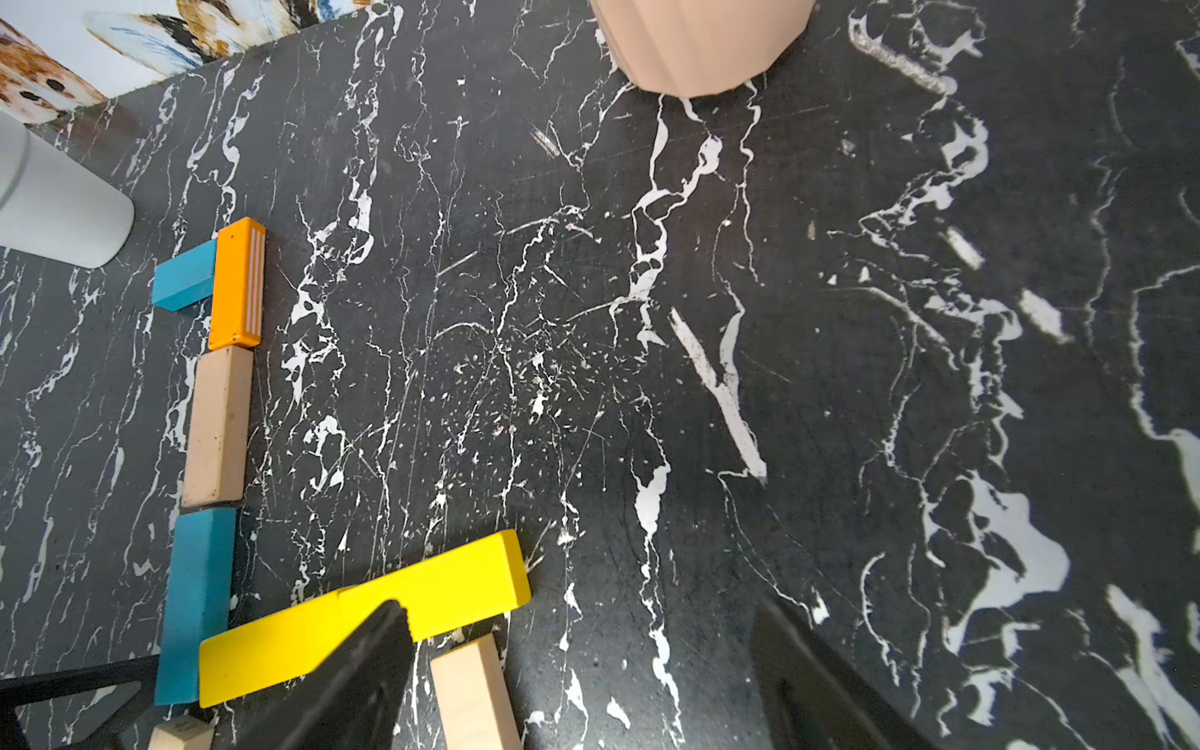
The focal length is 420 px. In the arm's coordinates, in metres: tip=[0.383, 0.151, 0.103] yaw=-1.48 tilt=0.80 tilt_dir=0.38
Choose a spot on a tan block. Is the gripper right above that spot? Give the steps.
Tan block: at (469, 675)
Where the gripper would land: (646, 571)
Gap right in the picture ≈ -0.074 m
Gap up in the picture ≈ -0.039 m
Picture right, in the arm's axes = (cos(yaw), sin(yaw)) = (cos(-1.48), sin(-1.48)) = (0.091, -0.996)
Picture up, in the arm's axes = (-sin(yaw), cos(yaw)) = (0.996, 0.091)
Move = gap right × picture right + gap up × picture up = -0.074 × (0.091, -0.996) + (-0.039) × (0.996, 0.091) = (-0.046, 0.070) m
Goal = tip + move = (0.383, 0.151) + (-0.046, 0.070) = (0.337, 0.221) m
Distance to move = √((-0.046)² + 0.070²) = 0.084 m
Lined up (within 0.02 m)? 0.084 ≥ 0.02, so no
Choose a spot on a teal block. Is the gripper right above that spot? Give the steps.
Teal block: at (202, 548)
Where the gripper would land: (646, 571)
Gap right in the picture ≈ -0.243 m
Gap up in the picture ≈ 0.004 m
Picture right, in the arm's axes = (cos(yaw), sin(yaw)) = (cos(-1.48), sin(-1.48)) = (0.091, -0.996)
Picture up, in the arm's axes = (-sin(yaw), cos(yaw)) = (0.996, 0.091)
Move = gap right × picture right + gap up × picture up = -0.243 × (0.091, -0.996) + 0.004 × (0.996, 0.091) = (-0.018, 0.242) m
Goal = tip + move = (0.383, 0.151) + (-0.018, 0.242) = (0.365, 0.393) m
Distance to move = √((-0.018)² + 0.242²) = 0.243 m
Lined up (within 0.02 m)? 0.243 ≥ 0.02, so no
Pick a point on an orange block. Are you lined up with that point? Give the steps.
Orange block: at (244, 238)
Where the gripper would land: (646, 571)
Gap right in the picture ≈ -0.263 m
Gap up in the picture ≈ 0.189 m
Picture right, in the arm's axes = (cos(yaw), sin(yaw)) = (cos(-1.48), sin(-1.48)) = (0.091, -0.996)
Picture up, in the arm's axes = (-sin(yaw), cos(yaw)) = (0.996, 0.091)
Move = gap right × picture right + gap up × picture up = -0.263 × (0.091, -0.996) + 0.189 × (0.996, 0.091) = (0.164, 0.279) m
Goal = tip + move = (0.383, 0.151) + (0.164, 0.279) = (0.547, 0.430) m
Distance to move = √(0.164² + 0.279²) = 0.324 m
Lined up (within 0.02 m)? 0.324 ≥ 0.02, so no
